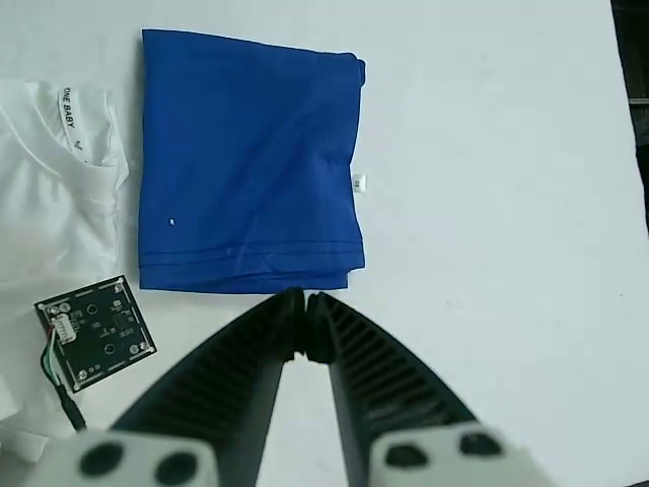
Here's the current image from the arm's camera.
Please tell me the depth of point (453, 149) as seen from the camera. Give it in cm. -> It's roughly 37 centimetres from the lens.
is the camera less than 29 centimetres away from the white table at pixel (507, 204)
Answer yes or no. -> no
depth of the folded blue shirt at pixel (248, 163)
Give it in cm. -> Maybe 29 centimetres.
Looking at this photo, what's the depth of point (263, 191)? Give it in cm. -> I'd estimate 29 centimetres.
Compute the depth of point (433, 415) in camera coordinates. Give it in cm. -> Somewhere near 9 centimetres.
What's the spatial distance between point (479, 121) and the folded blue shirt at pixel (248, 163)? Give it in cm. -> ~20 centimetres
